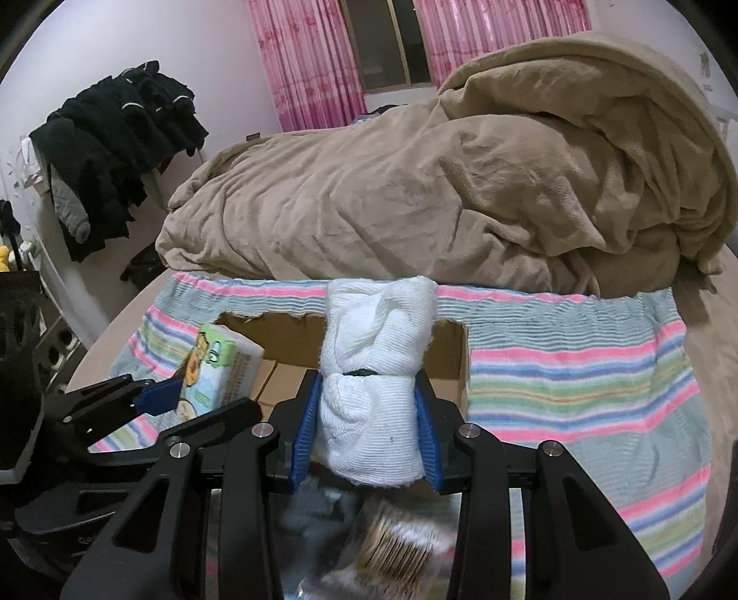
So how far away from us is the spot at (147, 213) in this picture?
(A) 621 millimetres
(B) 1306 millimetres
B
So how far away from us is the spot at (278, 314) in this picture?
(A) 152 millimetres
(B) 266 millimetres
B
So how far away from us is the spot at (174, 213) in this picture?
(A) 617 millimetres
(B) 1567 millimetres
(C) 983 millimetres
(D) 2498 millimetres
A
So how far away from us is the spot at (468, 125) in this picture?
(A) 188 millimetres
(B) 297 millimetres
B
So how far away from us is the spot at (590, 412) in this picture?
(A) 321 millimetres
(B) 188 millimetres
B
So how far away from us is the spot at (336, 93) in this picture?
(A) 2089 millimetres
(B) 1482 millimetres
A
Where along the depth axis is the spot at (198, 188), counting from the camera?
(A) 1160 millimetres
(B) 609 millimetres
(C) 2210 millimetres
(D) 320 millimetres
B
